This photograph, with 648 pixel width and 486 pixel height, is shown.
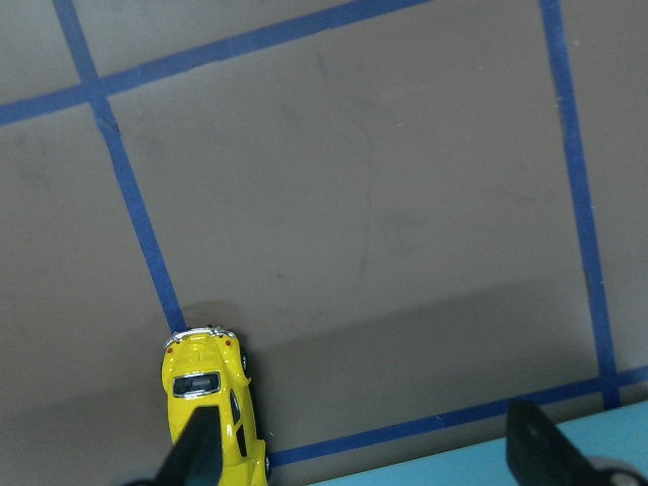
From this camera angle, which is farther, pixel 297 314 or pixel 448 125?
pixel 297 314

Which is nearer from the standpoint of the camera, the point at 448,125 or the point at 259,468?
the point at 448,125

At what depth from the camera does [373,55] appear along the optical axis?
0.802 ft

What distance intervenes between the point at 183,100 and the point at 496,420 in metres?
0.262

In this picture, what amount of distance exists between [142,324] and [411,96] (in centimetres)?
20.2

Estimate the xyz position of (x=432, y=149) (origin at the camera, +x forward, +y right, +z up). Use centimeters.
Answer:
(25.4, 5.6, 4.9)

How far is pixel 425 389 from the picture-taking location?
28.4 centimetres

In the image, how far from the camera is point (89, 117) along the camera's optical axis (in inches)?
9.94

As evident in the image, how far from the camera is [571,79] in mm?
246

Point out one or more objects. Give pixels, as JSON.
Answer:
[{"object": "yellow beetle car", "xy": [214, 400]}]

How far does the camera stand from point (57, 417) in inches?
11.44

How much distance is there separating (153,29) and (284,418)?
234mm

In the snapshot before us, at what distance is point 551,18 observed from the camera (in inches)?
9.44

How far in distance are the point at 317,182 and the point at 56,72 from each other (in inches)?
5.93

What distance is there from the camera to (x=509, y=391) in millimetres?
283

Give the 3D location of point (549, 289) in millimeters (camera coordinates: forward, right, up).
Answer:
(270, 126, -28)

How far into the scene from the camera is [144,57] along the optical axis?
24.6 cm
